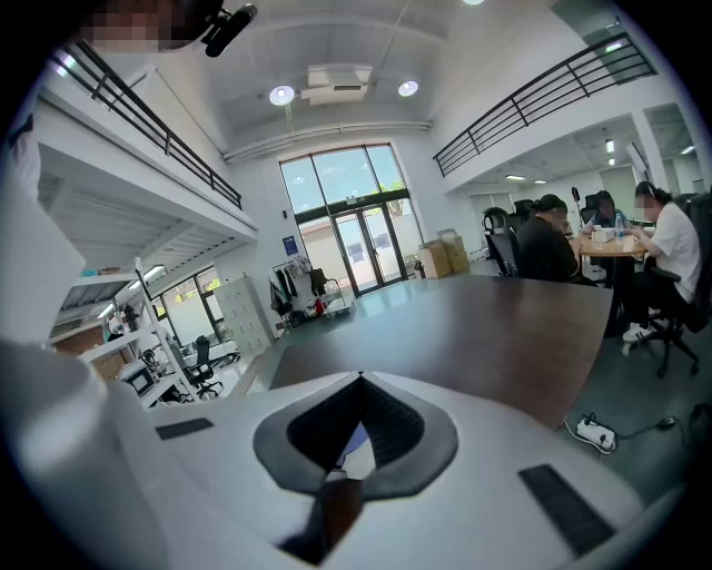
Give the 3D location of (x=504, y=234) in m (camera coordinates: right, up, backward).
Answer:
(0.917, 0.358, -0.845)

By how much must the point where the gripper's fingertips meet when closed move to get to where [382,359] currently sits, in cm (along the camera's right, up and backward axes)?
(8.2, -17.9, -43.7)

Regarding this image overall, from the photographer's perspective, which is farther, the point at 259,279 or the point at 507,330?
the point at 259,279

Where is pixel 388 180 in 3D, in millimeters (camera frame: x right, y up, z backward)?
(910, 3474, -4734)

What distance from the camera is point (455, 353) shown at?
44.0cm

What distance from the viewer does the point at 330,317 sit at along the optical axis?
12.736 ft

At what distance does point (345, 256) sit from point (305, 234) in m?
1.289

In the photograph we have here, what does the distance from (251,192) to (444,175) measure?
5903 millimetres

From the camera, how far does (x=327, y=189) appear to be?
14.396 ft

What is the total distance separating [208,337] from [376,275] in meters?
5.532

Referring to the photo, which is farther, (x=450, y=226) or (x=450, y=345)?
(x=450, y=226)

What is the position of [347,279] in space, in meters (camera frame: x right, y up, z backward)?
(-0.357, 0.304, -4.824)

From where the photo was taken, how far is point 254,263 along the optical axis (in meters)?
3.919

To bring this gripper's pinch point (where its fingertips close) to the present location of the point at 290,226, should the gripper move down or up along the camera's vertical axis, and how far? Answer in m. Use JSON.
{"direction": "up", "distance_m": 1.728}

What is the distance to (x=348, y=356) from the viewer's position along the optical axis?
618 millimetres

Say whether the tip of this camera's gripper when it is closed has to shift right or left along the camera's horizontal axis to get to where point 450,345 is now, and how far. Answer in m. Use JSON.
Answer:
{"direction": "right", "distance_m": 0.293}

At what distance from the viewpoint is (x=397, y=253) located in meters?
5.059

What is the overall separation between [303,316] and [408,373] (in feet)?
12.909

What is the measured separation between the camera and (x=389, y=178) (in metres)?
4.735

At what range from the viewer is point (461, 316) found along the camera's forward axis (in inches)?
24.23

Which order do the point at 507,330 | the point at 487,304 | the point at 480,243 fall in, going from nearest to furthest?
the point at 507,330 < the point at 487,304 < the point at 480,243

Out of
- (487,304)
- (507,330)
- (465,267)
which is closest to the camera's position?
(507,330)

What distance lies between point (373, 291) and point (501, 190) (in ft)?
22.092

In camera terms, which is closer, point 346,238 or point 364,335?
point 364,335

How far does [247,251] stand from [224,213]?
1.622 meters

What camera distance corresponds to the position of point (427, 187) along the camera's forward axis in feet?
15.530

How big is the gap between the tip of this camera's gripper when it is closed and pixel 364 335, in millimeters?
658
